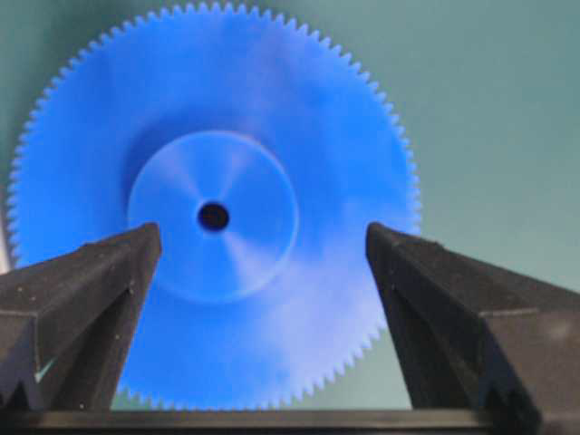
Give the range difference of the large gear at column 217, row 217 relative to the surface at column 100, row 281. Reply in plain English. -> The large gear at column 217, row 217 sits 8.5 centimeters further back.
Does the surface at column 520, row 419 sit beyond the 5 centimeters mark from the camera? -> yes
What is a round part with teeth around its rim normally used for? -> meshing with other gears to transmit motion
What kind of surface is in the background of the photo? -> a plain, smooth grey-green surface
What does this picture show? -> A shiny blue toothed disc with a raised round hub and a dark centre hole lies on a grey-green surface, with two dark gripper fingers at the lower left and right.
